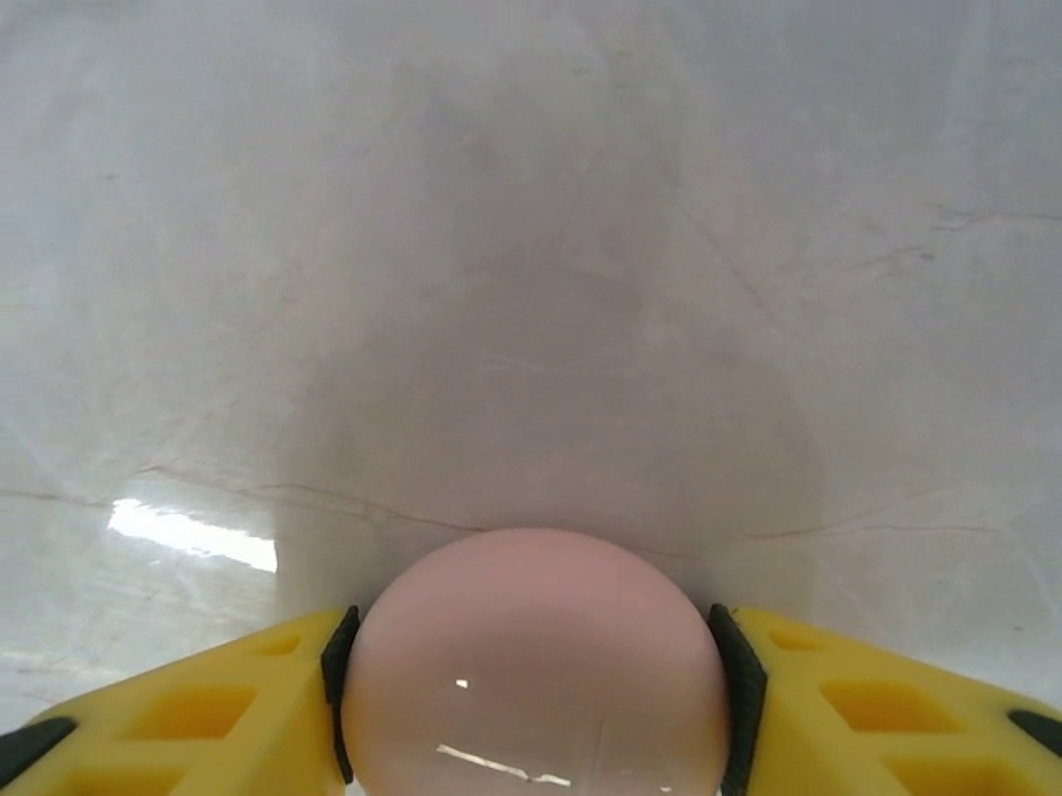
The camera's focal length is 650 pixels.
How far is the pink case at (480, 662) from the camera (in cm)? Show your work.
True span ≈ 4.5 cm
Opposite edges: (350, 662), (720, 662)
Span in pixels = 720 - 350 = 370 px
Distance = focal length * true span / span in pixels = 650 * 4.5 / 370 = 7.9 cm
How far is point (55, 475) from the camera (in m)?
0.088
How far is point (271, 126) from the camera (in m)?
0.072
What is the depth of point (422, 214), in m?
0.075
